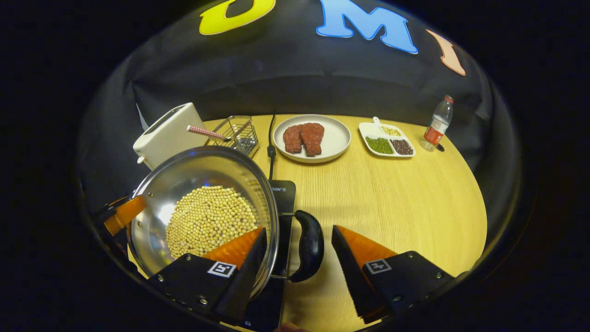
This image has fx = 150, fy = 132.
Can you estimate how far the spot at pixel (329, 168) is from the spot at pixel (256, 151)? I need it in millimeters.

199 mm.

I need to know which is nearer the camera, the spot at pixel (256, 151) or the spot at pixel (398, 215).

The spot at pixel (398, 215).

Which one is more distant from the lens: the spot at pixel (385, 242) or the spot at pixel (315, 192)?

The spot at pixel (315, 192).

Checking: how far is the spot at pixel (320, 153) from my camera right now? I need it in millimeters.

354 mm.

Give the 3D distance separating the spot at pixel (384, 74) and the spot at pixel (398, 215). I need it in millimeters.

476 mm.

